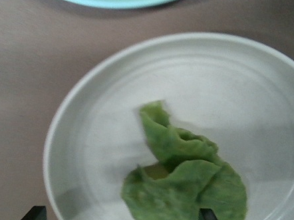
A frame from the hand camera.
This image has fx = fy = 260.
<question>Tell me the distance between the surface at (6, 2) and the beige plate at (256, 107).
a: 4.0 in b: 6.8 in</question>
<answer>b: 6.8 in</answer>
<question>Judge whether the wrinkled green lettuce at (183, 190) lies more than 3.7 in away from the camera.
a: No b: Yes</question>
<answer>b: Yes</answer>
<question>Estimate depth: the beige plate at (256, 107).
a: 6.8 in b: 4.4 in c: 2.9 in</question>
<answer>a: 6.8 in</answer>
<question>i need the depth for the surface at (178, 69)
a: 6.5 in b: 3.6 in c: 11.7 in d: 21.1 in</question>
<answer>a: 6.5 in</answer>
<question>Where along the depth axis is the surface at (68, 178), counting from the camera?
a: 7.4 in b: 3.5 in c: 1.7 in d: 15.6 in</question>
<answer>a: 7.4 in</answer>
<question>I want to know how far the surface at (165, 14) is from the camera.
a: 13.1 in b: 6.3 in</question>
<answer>b: 6.3 in</answer>
